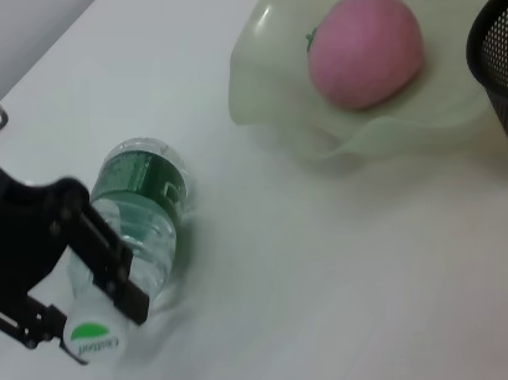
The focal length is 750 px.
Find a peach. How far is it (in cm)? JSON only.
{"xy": [365, 50], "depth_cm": 41.7}
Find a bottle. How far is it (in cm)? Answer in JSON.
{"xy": [145, 211], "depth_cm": 43.3}
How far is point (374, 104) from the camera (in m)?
0.449
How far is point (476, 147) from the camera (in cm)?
39.1
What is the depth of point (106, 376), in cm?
45.3
